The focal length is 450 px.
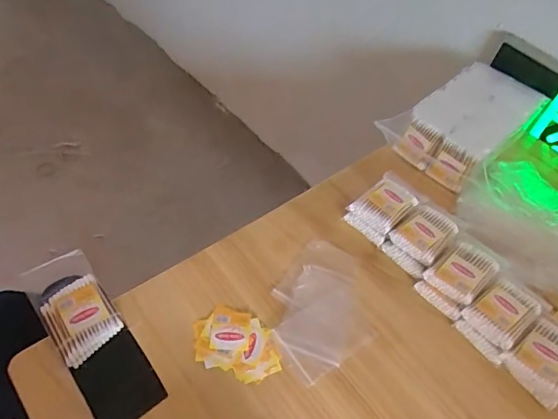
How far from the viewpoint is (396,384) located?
1.492 feet

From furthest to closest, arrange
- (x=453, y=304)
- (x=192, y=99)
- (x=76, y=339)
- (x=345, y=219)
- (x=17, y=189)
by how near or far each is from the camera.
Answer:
(x=192, y=99)
(x=17, y=189)
(x=345, y=219)
(x=453, y=304)
(x=76, y=339)

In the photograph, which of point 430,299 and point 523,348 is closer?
point 523,348

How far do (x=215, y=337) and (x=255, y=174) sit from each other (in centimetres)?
90.2

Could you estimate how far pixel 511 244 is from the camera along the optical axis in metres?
0.565

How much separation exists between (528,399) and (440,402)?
0.298 feet

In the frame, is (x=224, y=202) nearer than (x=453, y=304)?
No

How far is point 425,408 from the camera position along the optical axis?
0.443 meters

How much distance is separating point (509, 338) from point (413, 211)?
0.584 ft

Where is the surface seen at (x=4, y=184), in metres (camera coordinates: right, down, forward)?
(-0.746, -0.069, 1.230)

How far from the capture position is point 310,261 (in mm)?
534

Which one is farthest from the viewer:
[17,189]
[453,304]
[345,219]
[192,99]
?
[192,99]

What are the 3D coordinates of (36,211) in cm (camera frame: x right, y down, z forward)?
(-63.8, 0.4, 119.3)

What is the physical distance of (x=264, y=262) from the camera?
0.533 meters

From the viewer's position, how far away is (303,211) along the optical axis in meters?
0.581

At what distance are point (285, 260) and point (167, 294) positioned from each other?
0.140 m

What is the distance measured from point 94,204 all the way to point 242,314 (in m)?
0.846

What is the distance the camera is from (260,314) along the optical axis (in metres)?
0.488

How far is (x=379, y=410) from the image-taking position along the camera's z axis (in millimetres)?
437

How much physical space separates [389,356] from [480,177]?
307 mm

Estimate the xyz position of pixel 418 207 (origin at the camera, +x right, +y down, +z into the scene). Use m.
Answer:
(0.175, -0.003, 0.570)

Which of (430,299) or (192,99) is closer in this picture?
(430,299)

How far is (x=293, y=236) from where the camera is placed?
559 mm
